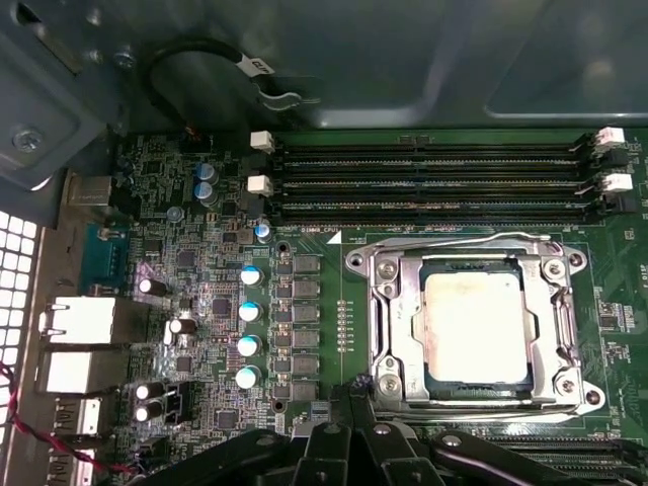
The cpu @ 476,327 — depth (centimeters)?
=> roughly 16.1 centimeters
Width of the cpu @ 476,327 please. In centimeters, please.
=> roughly 4.0 centimeters
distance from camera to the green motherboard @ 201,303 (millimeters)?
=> roughly 175 millimeters
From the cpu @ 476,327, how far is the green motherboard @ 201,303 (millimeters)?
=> roughly 116 millimeters
